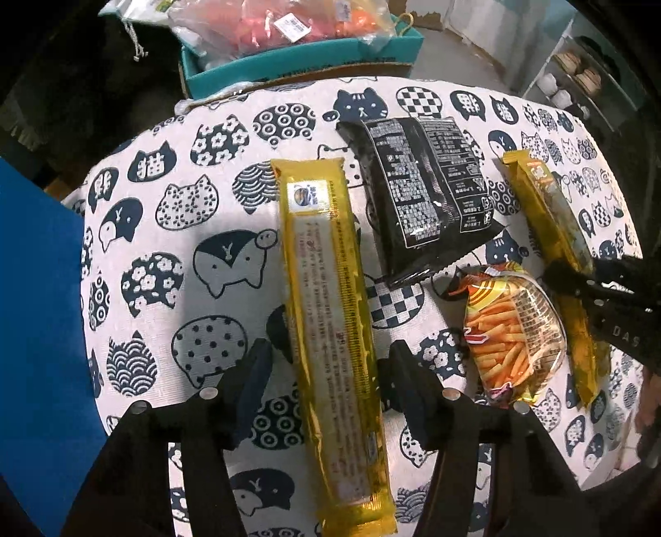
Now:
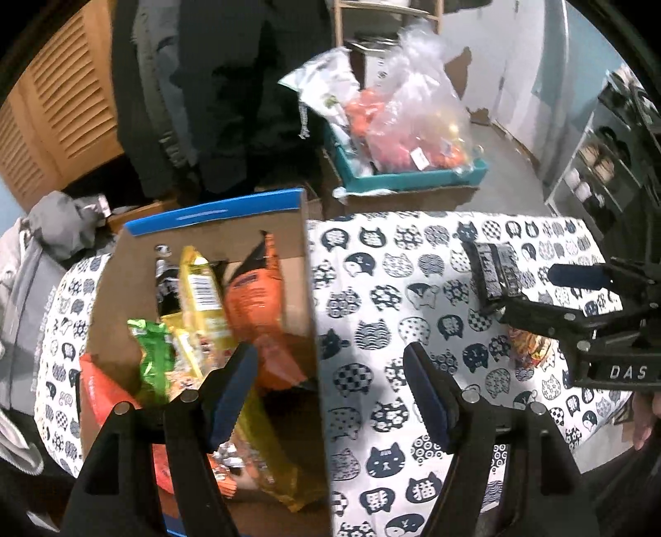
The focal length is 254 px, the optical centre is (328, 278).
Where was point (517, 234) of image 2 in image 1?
[478, 114]
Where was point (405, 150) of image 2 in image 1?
[262, 20]
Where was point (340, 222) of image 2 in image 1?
[115, 154]
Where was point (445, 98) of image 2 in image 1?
out of view
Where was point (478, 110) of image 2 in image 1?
[427, 15]
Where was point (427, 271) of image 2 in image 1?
[252, 200]
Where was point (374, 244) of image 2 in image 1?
[150, 175]
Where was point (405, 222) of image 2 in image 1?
[217, 115]
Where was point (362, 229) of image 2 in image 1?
[140, 155]
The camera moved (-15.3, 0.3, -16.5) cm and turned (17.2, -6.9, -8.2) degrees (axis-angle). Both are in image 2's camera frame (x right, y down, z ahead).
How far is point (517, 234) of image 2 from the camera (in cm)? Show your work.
In image 1: (478, 114)
Lens distortion: too large to triangulate
Estimated depth ≈ 33.8 cm
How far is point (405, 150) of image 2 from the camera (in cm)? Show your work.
In image 1: (262, 20)
Lens distortion: too large to triangulate
Estimated depth ≈ 41.5 cm
